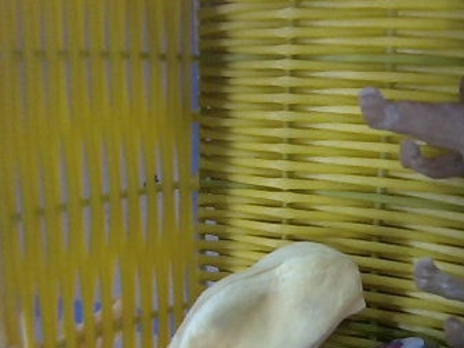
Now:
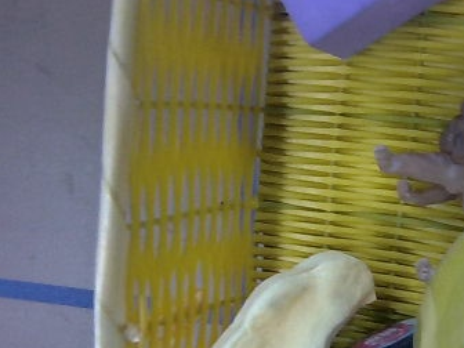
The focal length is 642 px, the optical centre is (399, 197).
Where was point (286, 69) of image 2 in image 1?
[223, 1]
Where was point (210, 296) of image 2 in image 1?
[136, 306]
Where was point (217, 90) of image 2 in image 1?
[122, 33]
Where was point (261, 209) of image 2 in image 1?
[204, 189]
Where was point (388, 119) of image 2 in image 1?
[356, 59]
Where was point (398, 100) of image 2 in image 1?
[368, 31]
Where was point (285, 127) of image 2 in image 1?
[227, 80]
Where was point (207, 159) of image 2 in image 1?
[116, 127]
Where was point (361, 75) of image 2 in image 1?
out of view
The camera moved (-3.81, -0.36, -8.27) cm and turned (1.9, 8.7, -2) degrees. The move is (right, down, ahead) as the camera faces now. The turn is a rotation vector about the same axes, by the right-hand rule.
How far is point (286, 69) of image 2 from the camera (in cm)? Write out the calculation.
Match in image 1: (223, 1)
Lens distortion: small
Corrected for the turn = (223, 1) rotated by (-1.9, -8.7, 2) degrees = (122, 6)
Parallax in x = 122 - 286 = -164 px
Pixels from centre = 122 - 399 = -277 px
Depth = (focal length * move right - pixels from centre * move ahead) / parallax = (642 * (-3.81) - (-277) * (-8.27)) / (-164) = (-2446.02 - 2290.79) / (-164) = -4736.81 / (-164) = 28.9 cm
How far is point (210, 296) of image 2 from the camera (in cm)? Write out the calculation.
Match in image 1: (136, 306)
Lens distortion: small
Corrected for the turn = (136, 306) rotated by (-1.9, -8.7, 2) degrees = (7, 326)
Parallax in x = 7 - 210 = -203 px
Pixels from centre = 7 - 399 = -392 px
Depth = (focal length * move right - pixels from centre * move ahead) / parallax = (642 * (-3.81) - (-392) * (-8.27)) / (-203) = (-2446.02 - 3241.84) / (-203) = -5687.86 / (-203) = 28.0 cm
